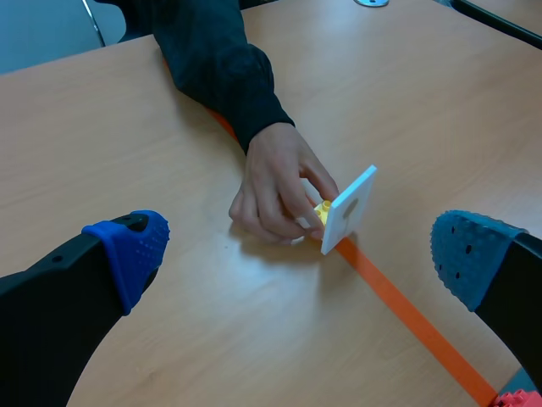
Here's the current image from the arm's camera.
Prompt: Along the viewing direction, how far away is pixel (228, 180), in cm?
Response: 37.7 cm.

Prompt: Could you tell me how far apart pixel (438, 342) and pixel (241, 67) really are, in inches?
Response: 13.1 in.

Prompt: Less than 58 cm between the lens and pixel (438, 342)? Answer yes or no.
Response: Yes.

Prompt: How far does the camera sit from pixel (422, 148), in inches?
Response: 16.3 in.

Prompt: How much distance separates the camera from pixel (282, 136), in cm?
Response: 32.8 cm.

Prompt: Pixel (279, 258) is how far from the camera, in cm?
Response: 32.5 cm.

